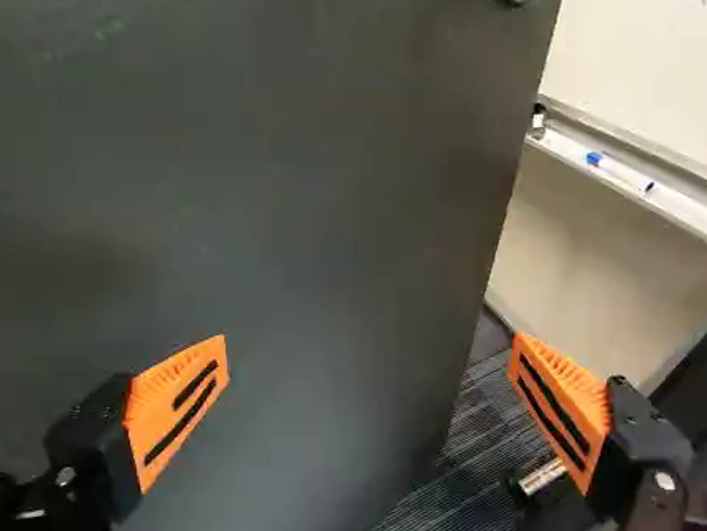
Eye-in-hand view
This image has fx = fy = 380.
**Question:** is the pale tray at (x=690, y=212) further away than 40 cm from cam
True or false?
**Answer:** True.

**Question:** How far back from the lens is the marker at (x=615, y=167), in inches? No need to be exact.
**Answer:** 24 in.

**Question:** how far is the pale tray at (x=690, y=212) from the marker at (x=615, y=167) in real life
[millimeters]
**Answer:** Just about 131 mm.

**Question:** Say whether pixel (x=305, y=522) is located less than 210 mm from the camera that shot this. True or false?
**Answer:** False.

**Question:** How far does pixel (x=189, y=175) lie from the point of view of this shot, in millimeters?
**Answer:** It's about 184 mm away.

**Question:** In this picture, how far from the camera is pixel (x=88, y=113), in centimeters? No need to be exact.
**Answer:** It's about 15 cm away.

